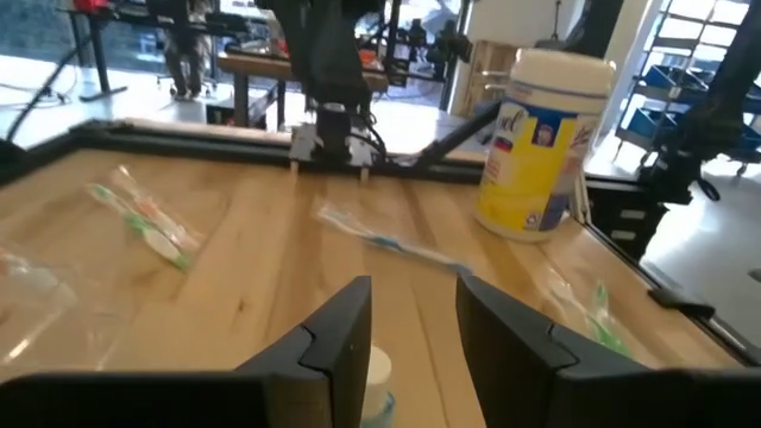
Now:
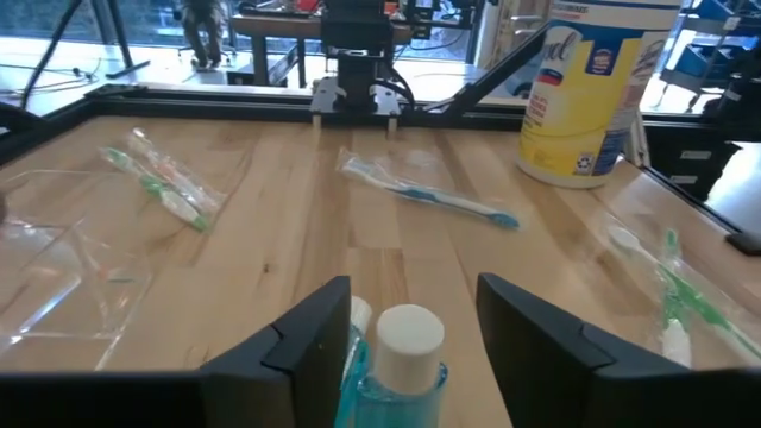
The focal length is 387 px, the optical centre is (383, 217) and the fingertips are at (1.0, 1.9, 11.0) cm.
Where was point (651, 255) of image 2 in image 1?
[582, 305]
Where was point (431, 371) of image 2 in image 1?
[381, 398]
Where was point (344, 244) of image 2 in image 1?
[314, 286]
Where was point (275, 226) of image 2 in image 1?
[251, 267]
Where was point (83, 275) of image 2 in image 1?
[66, 307]
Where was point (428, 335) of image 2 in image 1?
[380, 370]
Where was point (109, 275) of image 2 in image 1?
[92, 308]
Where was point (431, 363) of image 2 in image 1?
[381, 391]
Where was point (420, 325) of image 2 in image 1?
[374, 361]
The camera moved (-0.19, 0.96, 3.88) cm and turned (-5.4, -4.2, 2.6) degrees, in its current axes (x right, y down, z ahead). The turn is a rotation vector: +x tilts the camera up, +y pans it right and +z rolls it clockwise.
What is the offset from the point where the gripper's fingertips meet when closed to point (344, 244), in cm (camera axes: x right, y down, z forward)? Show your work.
In image 1: (314, 286)
Lens distortion: small
Without the rotation = (314, 286) rotated by (5.4, 4.2, -2.6) degrees = (346, 251)
Parallax in y = 251 - 244 = 7 px, too small to triangulate
Depth by eye ≈ 31.2 cm
Right of the camera = (x - centre x) × depth / focal length = (344 - 383) × 31.2 / 387 = -3.1 cm
Down from the camera = (y - centre y) × depth / focal length = (244 - 217) × 31.2 / 387 = 2.2 cm
From the fingertips = (right, down, depth) - fingertips = (-3.1, 2.2, 31.2) - (1.0, 1.9, 11.0) = (-4.1, 0.3, 20.2) cm
Between the fingers? no
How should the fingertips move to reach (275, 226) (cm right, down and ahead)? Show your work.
In image 1: (251, 267)
Lens distortion: small
Without the rotation = (251, 267) rotated by (5.4, 4.2, -2.6) degrees = (284, 235)
Parallax in x = 284 - 275 = 9 px, too small to triangulate
Depth by eye ≈ 32.8 cm
Right of the camera = (x - centre x) × depth / focal length = (275 - 383) × 32.8 / 387 = -9.2 cm
Down from the camera = (y - centre y) × depth / focal length = (226 - 217) × 32.8 / 387 = 0.8 cm
From the fingertips = (right, down, depth) - fingertips = (-9.2, 0.8, 32.8) - (1.0, 1.9, 11.0) = (-10.2, -1.1, 21.8) cm
Between the fingers? no
